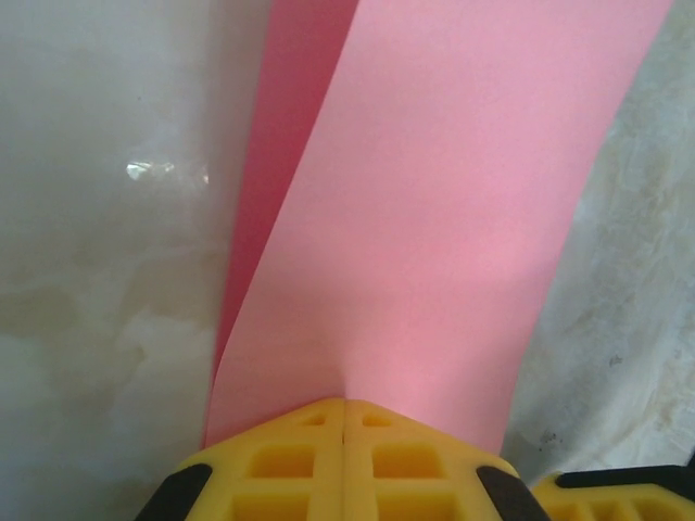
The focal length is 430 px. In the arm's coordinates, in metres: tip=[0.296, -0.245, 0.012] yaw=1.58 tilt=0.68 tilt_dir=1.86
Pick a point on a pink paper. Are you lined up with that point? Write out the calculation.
Pink paper: pixel (402, 281)
Spot straight below the gripper: (340, 417)
Error right in the image ≈ 0.016 m
Error up in the image ≈ 0.029 m
Image right, in the arm's axes = (cos(yaw), sin(yaw)) = (cos(1.58), sin(1.58)) = (-0.009, 1.000)
Image up, in the arm's axes = (-sin(yaw), cos(yaw)) = (-1.000, -0.009)
Move = error right × image right + error up × image up = 0.016 × (-0.009, 1.000) + 0.029 × (-1.000, -0.009) = (-0.029, 0.016) m
Target = tip + move = (0.296, -0.245) + (-0.029, 0.016) = (0.267, -0.229) m
Length of the move = √((-0.029)² + 0.016²) = 0.033 m
Lined up (within 0.02 m)? 0.033 ≥ 0.02, so no
